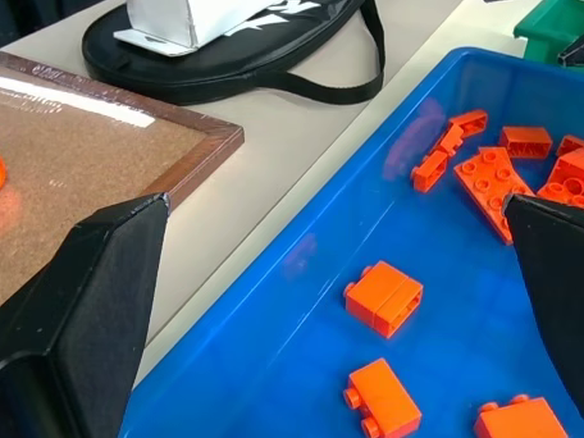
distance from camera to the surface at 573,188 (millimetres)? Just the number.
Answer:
293
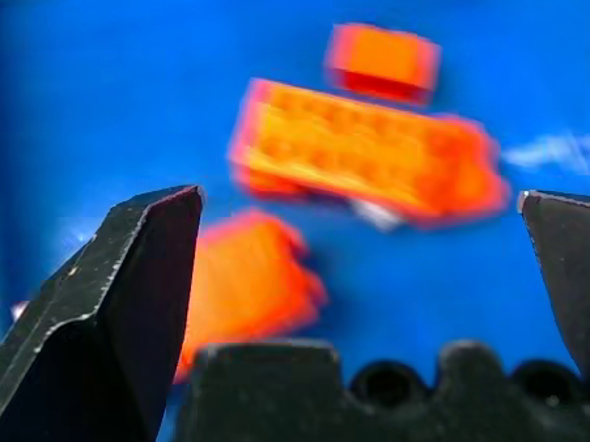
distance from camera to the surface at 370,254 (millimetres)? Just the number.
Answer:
170
